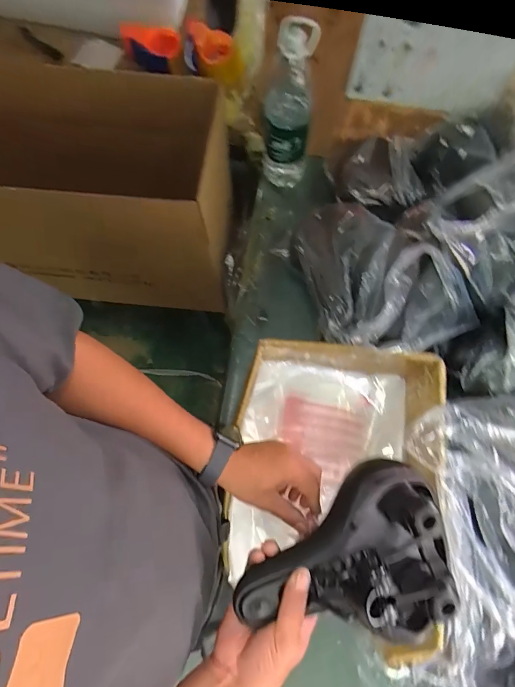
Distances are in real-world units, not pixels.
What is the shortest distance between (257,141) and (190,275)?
1.162 feet

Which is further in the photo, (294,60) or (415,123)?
(415,123)

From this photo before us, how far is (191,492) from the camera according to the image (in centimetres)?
43.4

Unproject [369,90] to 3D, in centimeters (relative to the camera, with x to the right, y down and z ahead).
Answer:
(21.2, -47.8, 68.9)

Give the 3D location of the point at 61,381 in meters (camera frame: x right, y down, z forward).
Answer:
(-0.198, 0.038, 0.369)

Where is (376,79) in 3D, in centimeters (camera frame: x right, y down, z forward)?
(21.6, -48.1, 66.5)

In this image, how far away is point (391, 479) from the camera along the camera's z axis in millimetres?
397

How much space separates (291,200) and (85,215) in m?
0.480

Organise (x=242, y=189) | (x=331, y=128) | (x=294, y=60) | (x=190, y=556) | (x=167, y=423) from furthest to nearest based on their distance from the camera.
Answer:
(x=242, y=189)
(x=331, y=128)
(x=294, y=60)
(x=167, y=423)
(x=190, y=556)

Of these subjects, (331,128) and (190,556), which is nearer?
(190,556)

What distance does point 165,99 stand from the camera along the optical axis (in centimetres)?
72.7

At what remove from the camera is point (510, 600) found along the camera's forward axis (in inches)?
18.70

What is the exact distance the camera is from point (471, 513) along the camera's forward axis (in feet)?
1.683

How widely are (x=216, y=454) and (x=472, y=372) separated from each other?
1.568ft

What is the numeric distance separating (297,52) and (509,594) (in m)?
0.843

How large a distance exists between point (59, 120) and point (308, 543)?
3.604 ft

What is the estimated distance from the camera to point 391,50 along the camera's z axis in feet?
2.011

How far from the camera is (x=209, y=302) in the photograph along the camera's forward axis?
1.089 meters

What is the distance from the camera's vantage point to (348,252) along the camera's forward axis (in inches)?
25.67

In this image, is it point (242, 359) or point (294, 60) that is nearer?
point (294, 60)

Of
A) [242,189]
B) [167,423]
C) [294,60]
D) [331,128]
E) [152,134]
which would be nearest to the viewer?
[167,423]

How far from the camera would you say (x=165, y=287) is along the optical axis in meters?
1.021

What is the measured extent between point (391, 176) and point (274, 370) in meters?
0.495
